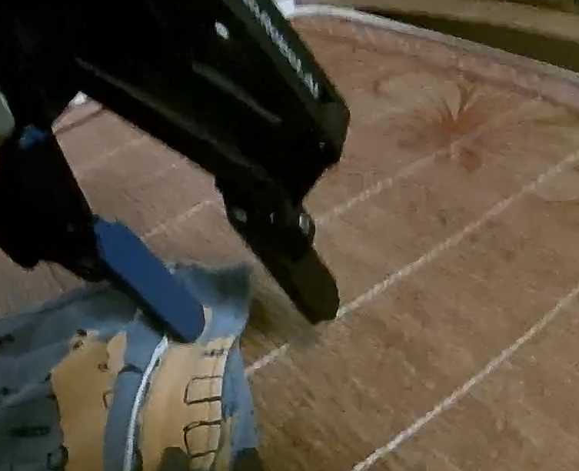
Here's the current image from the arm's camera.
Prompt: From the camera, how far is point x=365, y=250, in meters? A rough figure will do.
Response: 0.24 m

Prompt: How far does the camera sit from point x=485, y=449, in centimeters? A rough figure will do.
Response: 15 cm

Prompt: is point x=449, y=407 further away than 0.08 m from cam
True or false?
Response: True

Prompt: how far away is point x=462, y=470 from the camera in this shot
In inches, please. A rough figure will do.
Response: 6 in

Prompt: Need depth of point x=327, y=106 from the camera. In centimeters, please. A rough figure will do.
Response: 12 cm

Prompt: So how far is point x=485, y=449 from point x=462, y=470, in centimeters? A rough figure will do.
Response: 1 cm

